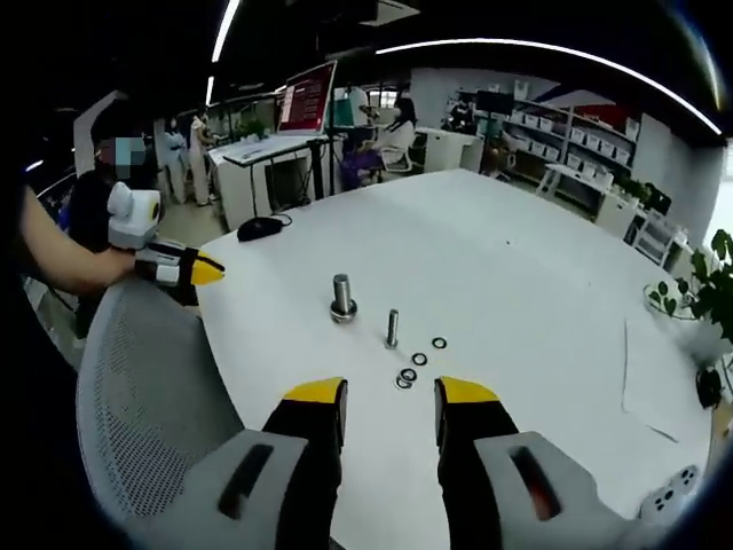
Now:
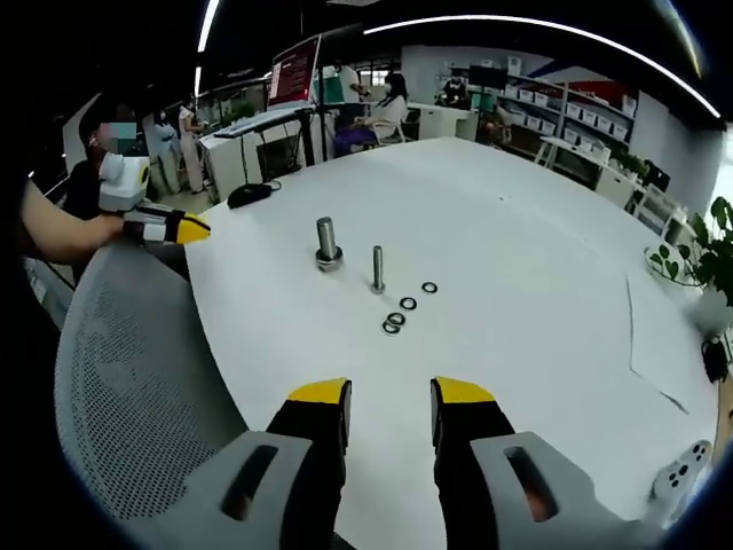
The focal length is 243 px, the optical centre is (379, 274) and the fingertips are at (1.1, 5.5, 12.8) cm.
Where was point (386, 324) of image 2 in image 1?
[399, 380]
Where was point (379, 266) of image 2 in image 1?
[394, 327]
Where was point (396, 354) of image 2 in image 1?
[408, 407]
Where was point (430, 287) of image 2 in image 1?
[439, 342]
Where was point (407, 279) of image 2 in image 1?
[418, 332]
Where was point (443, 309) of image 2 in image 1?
[452, 363]
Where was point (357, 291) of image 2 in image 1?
[371, 346]
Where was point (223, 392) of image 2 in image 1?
[239, 426]
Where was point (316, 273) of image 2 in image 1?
[331, 324]
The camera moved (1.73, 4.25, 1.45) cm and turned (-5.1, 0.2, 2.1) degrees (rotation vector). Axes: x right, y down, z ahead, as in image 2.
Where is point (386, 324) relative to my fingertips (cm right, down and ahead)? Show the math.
Match in image 1: (399, 380)
Lens distortion: too large to triangulate
Depth ≈ 24.8 cm
Right of the camera ≈ 0.7 cm
Down from the camera ≈ 5.3 cm
From the fingertips = (right, down, depth) - fingertips = (0.7, 5.3, 24.8) - (1.1, 5.5, 12.8) = (-0.4, -0.2, 12.0) cm
Between the fingers? no
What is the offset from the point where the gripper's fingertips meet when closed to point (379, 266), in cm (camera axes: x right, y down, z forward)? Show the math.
Match in image 1: (394, 327)
Lens distortion: small
Corrected for the turn = (394, 327) rotated by (5.1, -0.2, -2.1) degrees = (394, 304)
Shift in y = 304 - 266 = 38 px
Pixels from centre = 304 - 274 = 30 px
Depth = (focal length * move down - pixels from centre * move ahead) / shift = (243 * 4.25 - 30 * 1.45) / 38 = (1032.75 - 43.5) / 38 = 989.25 / 38 = 26.0 cm
Right of the camera = (x - centre x) * depth / focal length = (379 - 379) * 26.0 / 243 = 0.0 cm
Down from the camera = (y - centre y) * depth / focal length = (266 - 274) * 26.0 / 243 = -0.9 cm
From the fingertips = (right, down, depth) - fingertips = (0.0, -0.9, 26.0) - (1.1, 5.5, 12.8) = (-1.1, -6.4, 13.2) cm
Between the fingers? no
